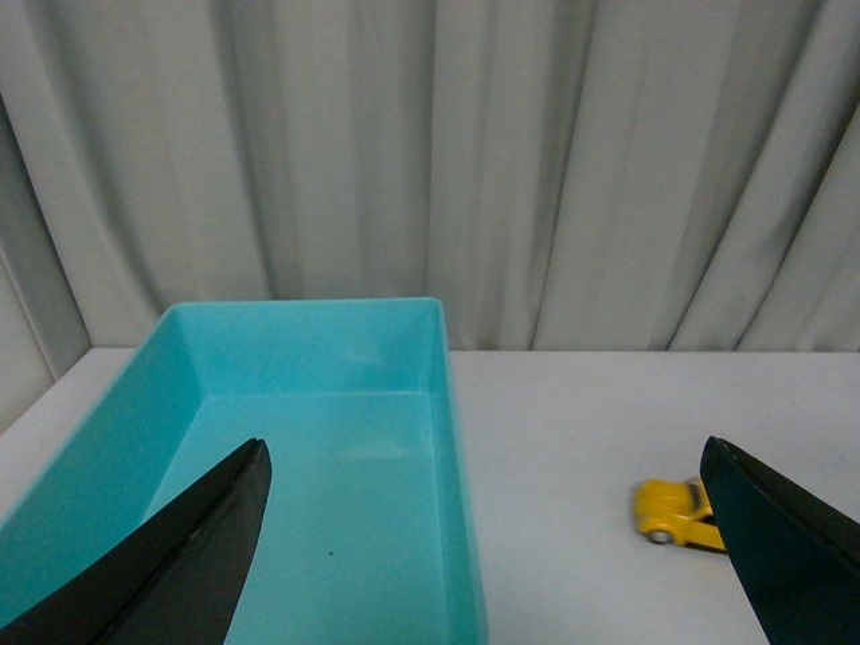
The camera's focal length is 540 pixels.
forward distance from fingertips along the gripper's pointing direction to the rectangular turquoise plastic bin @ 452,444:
17.2 centimeters
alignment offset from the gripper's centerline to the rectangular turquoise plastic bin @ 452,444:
right by 0.5 centimeters and down by 15.5 centimeters
